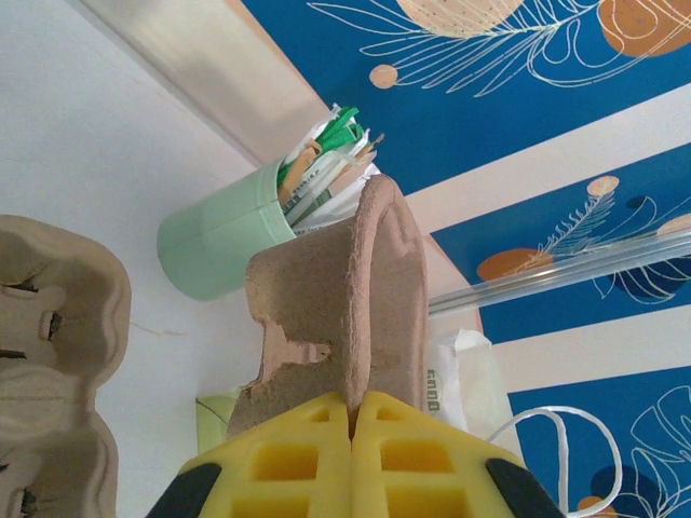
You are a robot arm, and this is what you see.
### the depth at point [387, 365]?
About 16.7 cm.

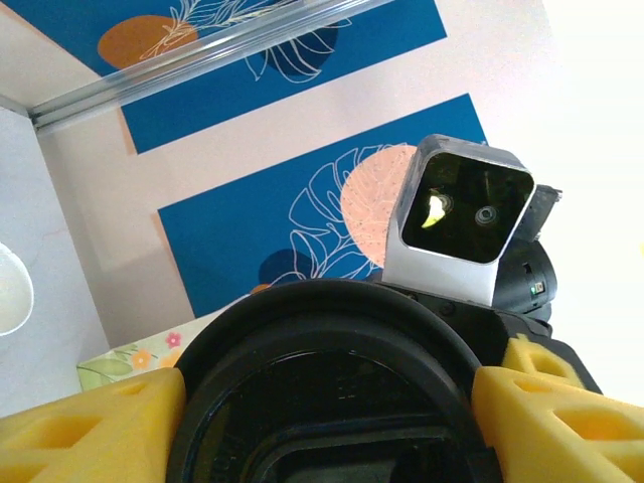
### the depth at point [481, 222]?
About 15.4 cm.

